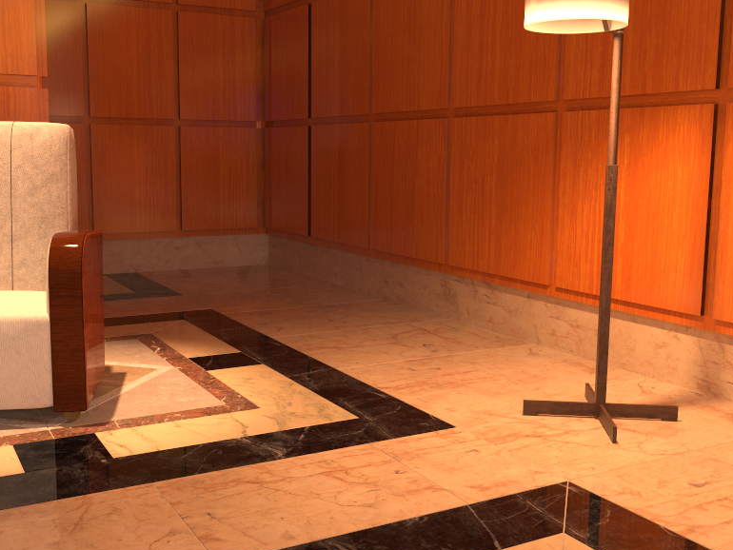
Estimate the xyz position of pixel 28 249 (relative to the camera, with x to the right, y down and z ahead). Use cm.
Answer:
(-119, -9, 295)

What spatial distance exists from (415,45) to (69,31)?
249cm

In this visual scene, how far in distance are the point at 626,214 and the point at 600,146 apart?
31 centimetres

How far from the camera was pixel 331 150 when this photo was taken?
5.41m

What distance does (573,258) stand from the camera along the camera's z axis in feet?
11.8

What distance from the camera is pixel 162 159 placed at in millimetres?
5977

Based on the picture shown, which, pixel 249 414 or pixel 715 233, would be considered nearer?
pixel 249 414

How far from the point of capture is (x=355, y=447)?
250 cm

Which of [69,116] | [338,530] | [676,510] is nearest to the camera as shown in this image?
[338,530]

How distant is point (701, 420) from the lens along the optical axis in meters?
2.81

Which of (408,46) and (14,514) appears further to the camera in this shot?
(408,46)

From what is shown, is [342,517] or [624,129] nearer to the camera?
[342,517]

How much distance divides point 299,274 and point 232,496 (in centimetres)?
393

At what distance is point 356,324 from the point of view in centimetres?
428

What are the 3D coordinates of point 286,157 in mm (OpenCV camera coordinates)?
(-577, -842, 6023)

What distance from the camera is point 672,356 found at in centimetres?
324

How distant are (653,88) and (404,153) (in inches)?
68.4

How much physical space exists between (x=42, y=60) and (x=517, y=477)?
2590 mm

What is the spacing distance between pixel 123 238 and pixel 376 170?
207 cm

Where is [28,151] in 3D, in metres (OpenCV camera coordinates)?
(-1.20, -0.44, 2.96)

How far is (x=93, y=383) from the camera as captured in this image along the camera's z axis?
283 cm

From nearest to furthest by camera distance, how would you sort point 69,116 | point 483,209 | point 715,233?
point 715,233 < point 483,209 < point 69,116

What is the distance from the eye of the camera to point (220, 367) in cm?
339
